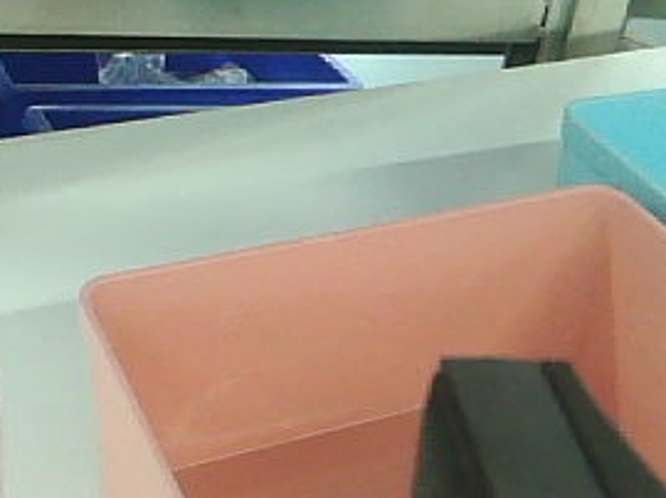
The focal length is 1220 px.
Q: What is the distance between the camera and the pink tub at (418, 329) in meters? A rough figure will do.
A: 0.49 m.
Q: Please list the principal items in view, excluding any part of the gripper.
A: Pink tub, teal object, dark blue bins, clear plastic items
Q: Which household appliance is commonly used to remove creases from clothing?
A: An iron
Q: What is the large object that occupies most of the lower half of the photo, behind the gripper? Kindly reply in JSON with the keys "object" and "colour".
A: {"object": "open tub", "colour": "pink"}
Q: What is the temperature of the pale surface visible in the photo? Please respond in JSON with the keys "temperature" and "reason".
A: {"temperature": null, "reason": "The temperature of the surface cannot be determined from a photo."}
